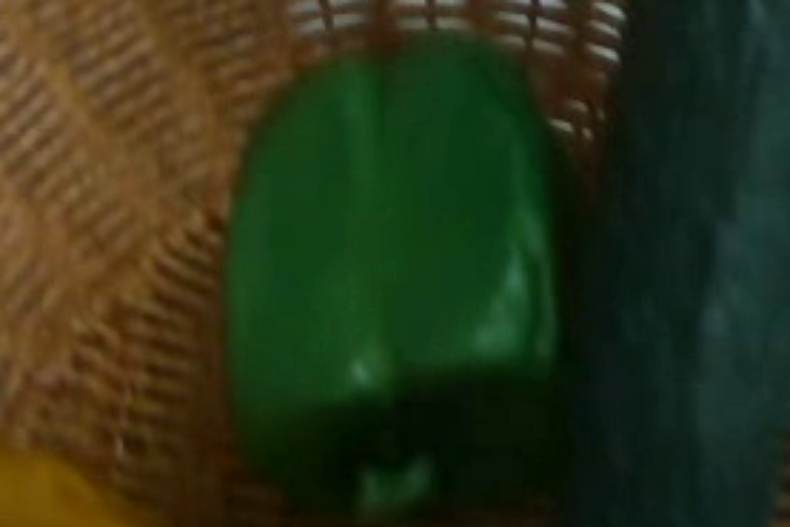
longest extent of the green pepper at (x=397, y=277) - 8 cm
width across the green pepper at (x=397, y=277) - 6 cm
camera depth of the green pepper at (x=397, y=277) - 29 cm
Euclidean the green pepper at (x=397, y=277)–the cucumber at (x=717, y=277) - 6 cm
